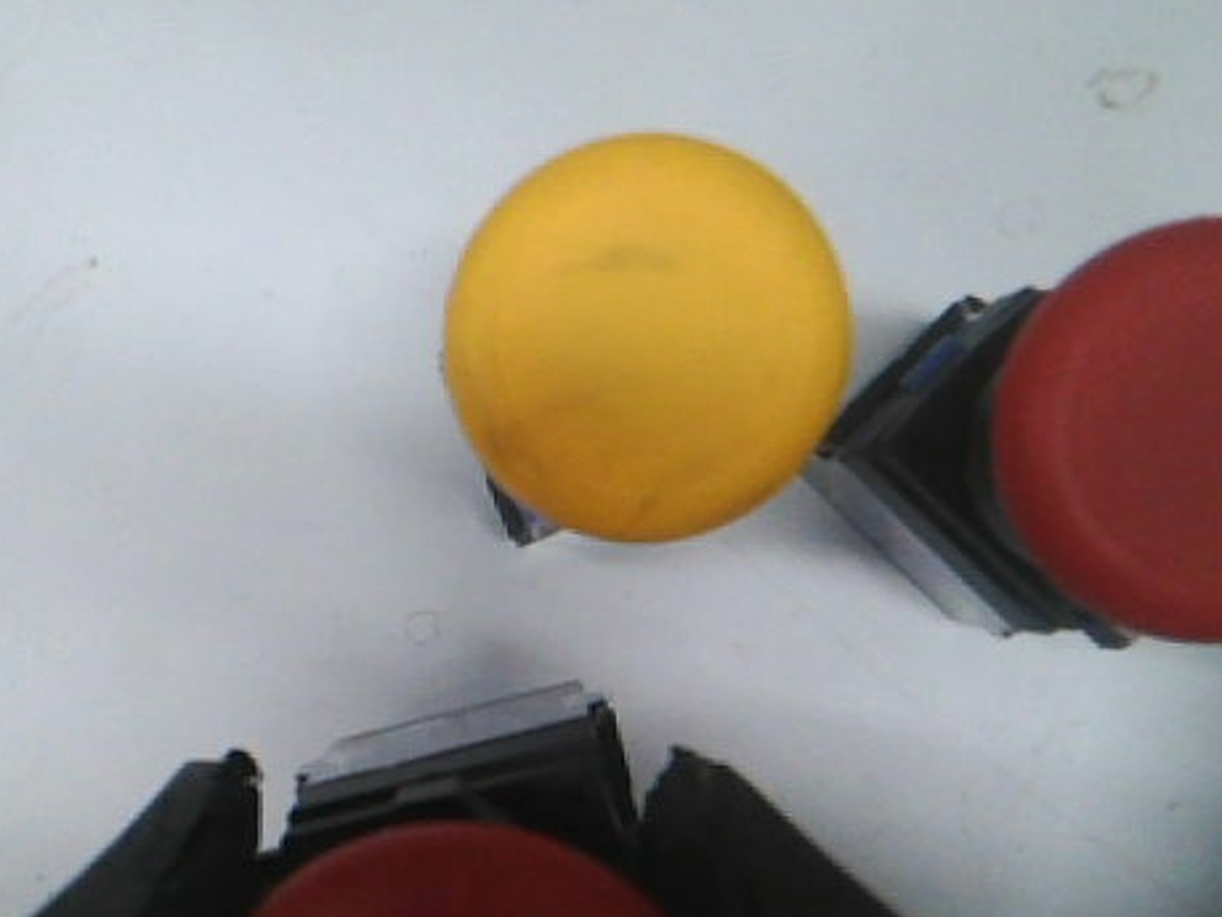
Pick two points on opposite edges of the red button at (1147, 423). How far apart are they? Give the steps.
Actual span ≈ 3.6 cm
Opposite edges: (1147, 232), (1147, 631)
Span in pixels = 631 − 232 = 399 px
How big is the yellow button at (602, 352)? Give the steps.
Actual span ≈ 3.8 cm
Opposite edges: (454, 402), (840, 273)
Span in pixels = √((840 − 454)² + (402 − 273)²) = 407 px
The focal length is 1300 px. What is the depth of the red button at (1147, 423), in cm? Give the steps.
Depth = focal length × actual span ÷ span in pixels = 1300 × 3.6 ÷ 399 = 11.7 cm
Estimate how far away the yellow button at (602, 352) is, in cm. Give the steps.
Depth = focal length × actual span ÷ span in pixels = 1300 × 3.8 ÷ 407 = 12.1 cm
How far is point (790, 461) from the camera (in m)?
0.123
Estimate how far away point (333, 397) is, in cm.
19.5
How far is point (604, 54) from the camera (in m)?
0.193
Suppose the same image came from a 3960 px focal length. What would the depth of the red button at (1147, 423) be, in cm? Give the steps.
Depth = focal length × actual span ÷ span in pixels = 3960 × 3.6 ÷ 399 = 35.7 cm
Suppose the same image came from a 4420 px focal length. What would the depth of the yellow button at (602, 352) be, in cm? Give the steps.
Depth = focal length × actual span ÷ span in pixels = 4420 × 3.8 ÷ 407 = 41.3 cm
